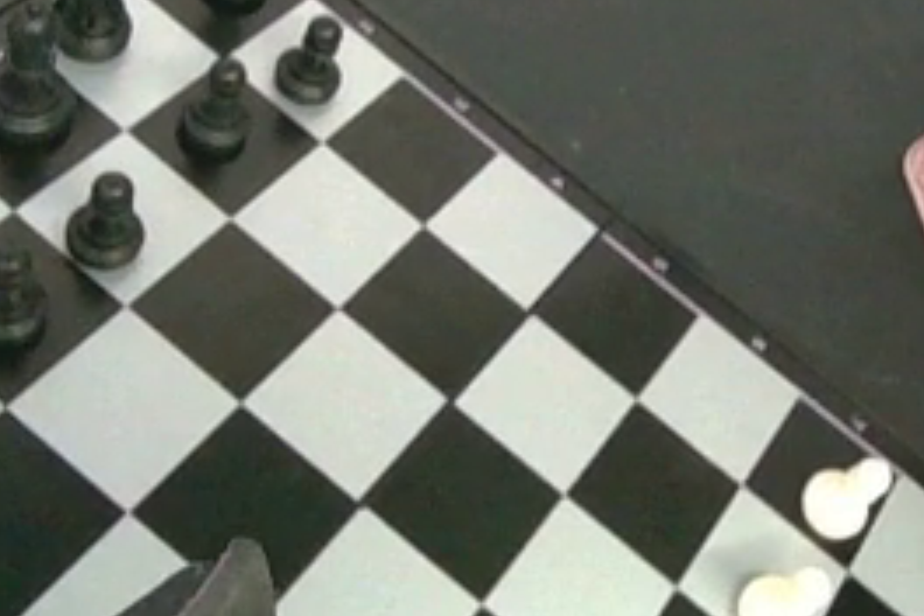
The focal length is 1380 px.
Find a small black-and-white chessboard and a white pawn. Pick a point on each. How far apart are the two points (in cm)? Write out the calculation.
Small black-and-white chessboard: pixel (383, 355), depth ≈ 30.2 cm
White pawn: pixel (834, 502), depth ≈ 31.7 cm
Gap in the image plane ≈ 10.8 cm
Depth gap = 31.7 − 30.2 = 1.5 cm
Total distance = √(gap in the image plane² + depth gap²) = √(10.8² + 1.5²) = 10.9 cm
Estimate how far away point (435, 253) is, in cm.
32.2
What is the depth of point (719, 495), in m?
0.315
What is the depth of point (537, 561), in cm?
28.9
